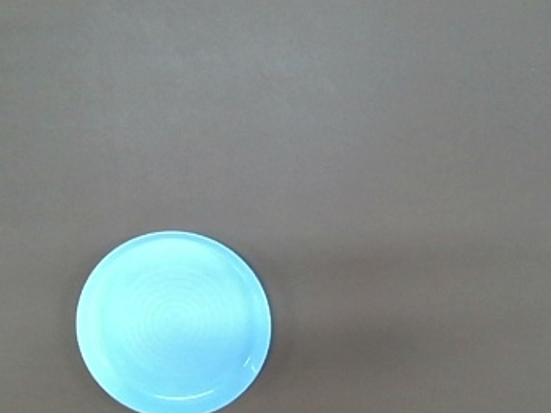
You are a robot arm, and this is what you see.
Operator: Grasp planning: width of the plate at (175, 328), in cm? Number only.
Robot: 18.4
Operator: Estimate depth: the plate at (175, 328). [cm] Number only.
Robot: 60.5
